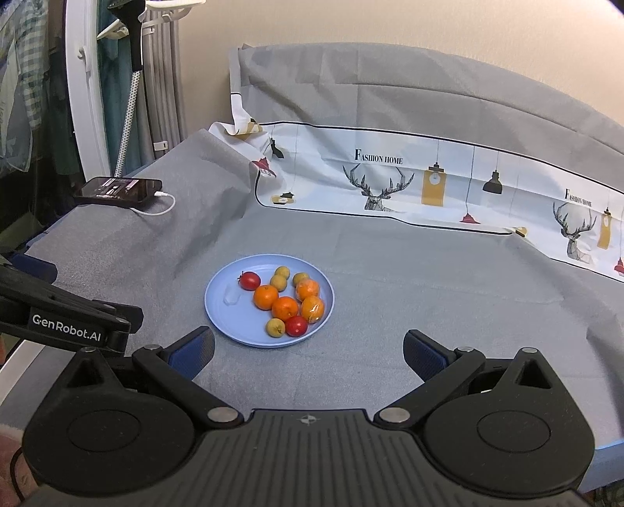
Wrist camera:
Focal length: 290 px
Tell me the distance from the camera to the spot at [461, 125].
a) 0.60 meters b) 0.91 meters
a
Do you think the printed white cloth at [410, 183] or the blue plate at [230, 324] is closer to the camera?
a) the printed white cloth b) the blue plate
b
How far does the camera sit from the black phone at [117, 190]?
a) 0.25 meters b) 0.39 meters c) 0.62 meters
b
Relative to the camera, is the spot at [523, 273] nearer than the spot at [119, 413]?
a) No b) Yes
a
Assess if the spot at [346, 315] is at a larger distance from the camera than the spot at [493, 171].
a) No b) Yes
a
